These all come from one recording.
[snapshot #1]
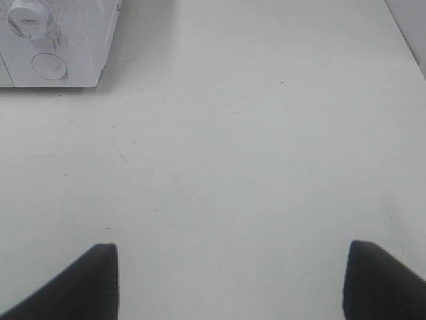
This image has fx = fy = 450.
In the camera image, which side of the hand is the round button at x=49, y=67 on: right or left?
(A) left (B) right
(A)
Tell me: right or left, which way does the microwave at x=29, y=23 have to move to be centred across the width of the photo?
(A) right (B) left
(A)
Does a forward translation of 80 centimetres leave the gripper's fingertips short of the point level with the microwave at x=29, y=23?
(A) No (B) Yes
(A)
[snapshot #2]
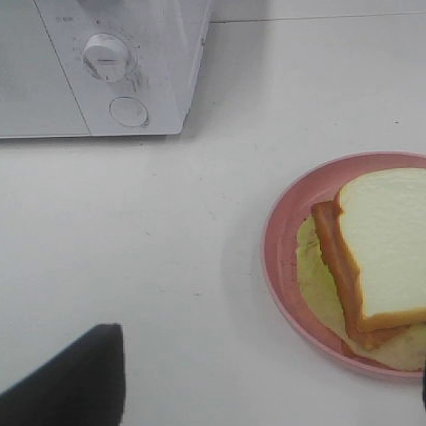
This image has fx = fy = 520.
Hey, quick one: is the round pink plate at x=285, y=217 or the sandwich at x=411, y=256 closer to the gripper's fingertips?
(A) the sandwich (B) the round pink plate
(A)
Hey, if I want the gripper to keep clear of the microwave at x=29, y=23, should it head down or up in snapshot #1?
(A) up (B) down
(B)
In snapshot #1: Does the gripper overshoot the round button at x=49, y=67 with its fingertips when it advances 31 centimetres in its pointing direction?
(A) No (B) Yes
(A)
